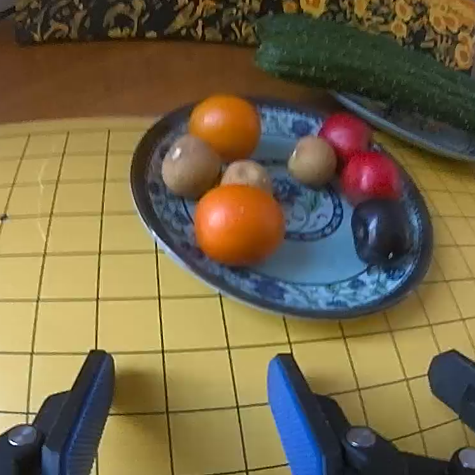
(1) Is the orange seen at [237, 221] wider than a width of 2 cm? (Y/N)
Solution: Y
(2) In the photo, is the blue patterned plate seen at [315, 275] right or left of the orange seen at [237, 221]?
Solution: right
